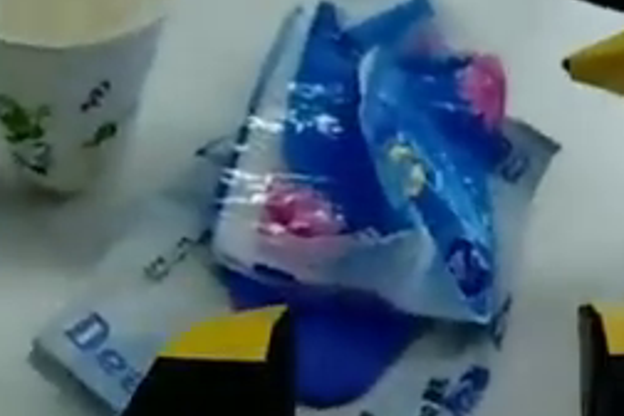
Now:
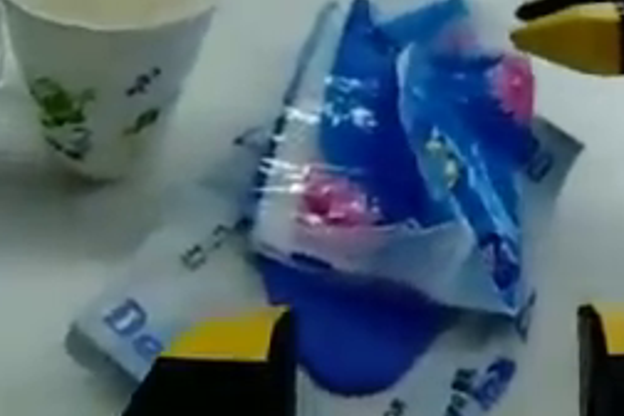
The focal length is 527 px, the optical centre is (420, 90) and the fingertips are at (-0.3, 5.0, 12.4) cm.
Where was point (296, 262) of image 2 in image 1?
[259, 274]
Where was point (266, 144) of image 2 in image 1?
[228, 155]
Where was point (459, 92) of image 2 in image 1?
[429, 96]
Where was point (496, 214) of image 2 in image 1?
[466, 218]
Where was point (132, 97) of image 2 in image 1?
[87, 112]
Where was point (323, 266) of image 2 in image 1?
[285, 277]
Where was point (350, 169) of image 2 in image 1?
[315, 177]
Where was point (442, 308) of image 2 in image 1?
[408, 317]
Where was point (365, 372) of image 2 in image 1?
[332, 384]
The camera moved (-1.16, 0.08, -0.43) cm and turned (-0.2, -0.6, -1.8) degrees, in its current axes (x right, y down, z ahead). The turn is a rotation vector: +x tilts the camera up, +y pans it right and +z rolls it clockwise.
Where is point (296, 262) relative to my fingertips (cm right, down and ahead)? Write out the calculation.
Match in image 1: (259, 274)
Lens distortion: too large to triangulate
Depth by eye ≈ 15.9 cm
Right of the camera ≈ -3.9 cm
Down from the camera ≈ 5.5 cm
Offset = (right, down, depth) − fingertips = (-3.9, 5.5, 15.9) − (-0.3, 5.0, 12.4) = (-3.6, 0.5, 3.5) cm
Between the fingers? no
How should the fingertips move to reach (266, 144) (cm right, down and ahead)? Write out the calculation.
Match in image 1: (228, 155)
Lens distortion: too large to triangulate
Depth by eye ≈ 18.6 cm
Right of the camera ≈ -5.6 cm
Down from the camera ≈ 2.0 cm
Offset = (right, down, depth) − fingertips = (-5.6, 2.0, 18.6) − (-0.3, 5.0, 12.4) = (-5.3, -3.0, 6.2) cm
Between the fingers? no
